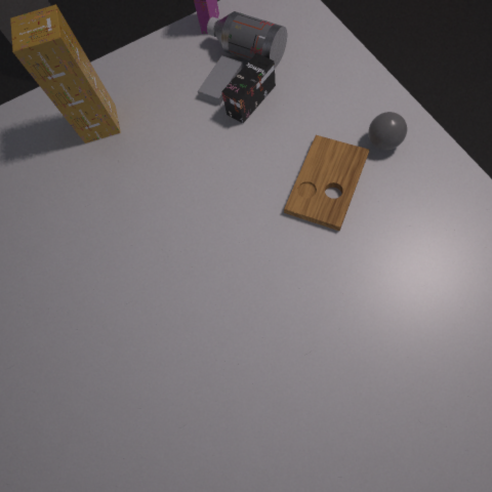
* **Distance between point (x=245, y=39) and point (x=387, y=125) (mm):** 289 mm
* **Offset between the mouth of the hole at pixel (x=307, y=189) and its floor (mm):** 4 mm
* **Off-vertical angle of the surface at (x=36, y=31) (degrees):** 90 degrees
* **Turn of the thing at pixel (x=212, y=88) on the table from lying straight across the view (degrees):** 62 degrees
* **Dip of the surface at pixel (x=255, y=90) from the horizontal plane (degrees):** 89 degrees
